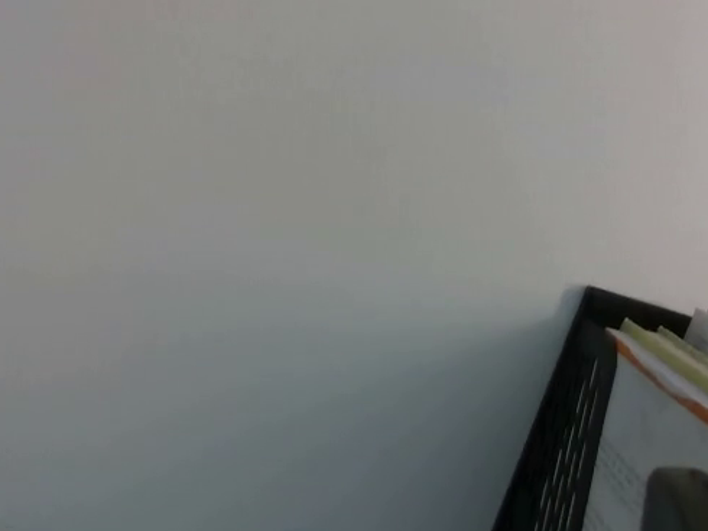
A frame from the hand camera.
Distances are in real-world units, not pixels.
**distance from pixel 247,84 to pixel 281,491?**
In the real scene, pixel 247,84 and pixel 281,491 are separated by 0.287 m, point to point.

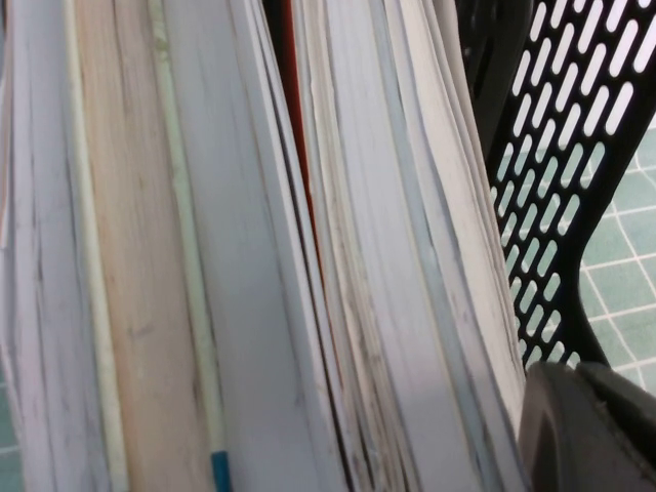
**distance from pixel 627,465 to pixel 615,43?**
In the real scene, pixel 627,465 and pixel 615,43 are separated by 0.287 m, point to point.

